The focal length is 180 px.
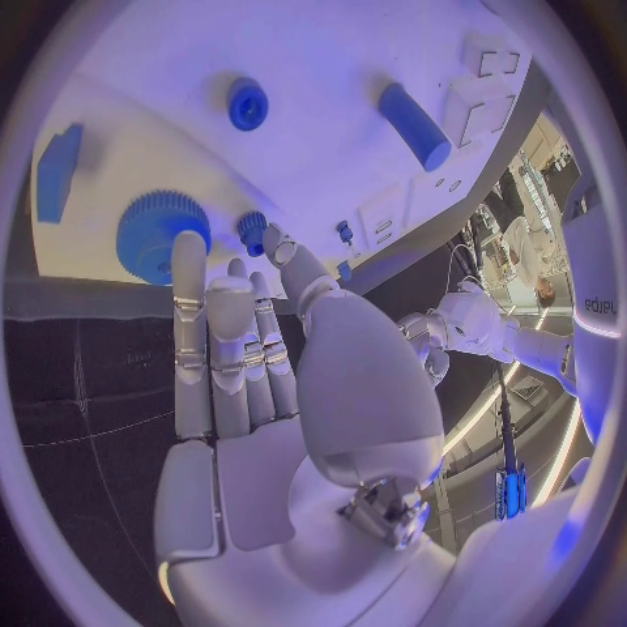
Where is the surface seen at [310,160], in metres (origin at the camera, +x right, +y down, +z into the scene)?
(0.002, -0.068, 0.084)

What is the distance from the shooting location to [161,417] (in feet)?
1.530

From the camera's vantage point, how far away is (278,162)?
3.02 inches

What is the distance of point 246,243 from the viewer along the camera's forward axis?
0.114 m

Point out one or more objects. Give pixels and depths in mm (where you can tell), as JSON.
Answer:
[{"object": "blue block", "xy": [58, 171]}, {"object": "large blue gear", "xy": [160, 235], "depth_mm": 71}, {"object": "blue cylinder", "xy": [414, 124]}, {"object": "small blue gear", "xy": [251, 229], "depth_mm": 111}]

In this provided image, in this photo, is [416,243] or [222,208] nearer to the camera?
[222,208]

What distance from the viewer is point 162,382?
0.516m

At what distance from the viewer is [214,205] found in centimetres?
9.3

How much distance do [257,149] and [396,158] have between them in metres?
0.113

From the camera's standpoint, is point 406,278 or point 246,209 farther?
point 406,278

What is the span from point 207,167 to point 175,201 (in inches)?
0.88

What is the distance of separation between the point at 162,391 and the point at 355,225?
2.458ft

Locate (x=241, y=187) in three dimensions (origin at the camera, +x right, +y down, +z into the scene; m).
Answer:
(-0.040, -0.061, 0.092)

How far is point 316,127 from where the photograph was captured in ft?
0.219

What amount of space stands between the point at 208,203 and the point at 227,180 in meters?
0.017

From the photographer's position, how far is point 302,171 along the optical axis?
8.9cm

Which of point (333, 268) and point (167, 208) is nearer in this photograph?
point (167, 208)

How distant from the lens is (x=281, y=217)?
0.436 ft
